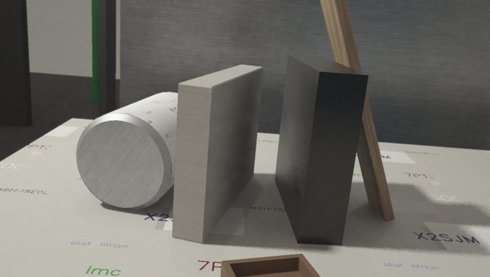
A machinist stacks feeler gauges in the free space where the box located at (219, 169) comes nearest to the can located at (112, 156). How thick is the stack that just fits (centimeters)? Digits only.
1.4
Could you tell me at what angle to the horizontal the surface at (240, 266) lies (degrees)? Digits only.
90
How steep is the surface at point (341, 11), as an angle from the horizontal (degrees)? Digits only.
90
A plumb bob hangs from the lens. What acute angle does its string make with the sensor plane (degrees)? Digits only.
15
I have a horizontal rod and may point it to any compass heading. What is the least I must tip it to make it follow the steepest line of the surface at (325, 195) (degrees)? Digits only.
90
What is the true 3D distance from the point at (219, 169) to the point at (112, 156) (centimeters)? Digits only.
7.9
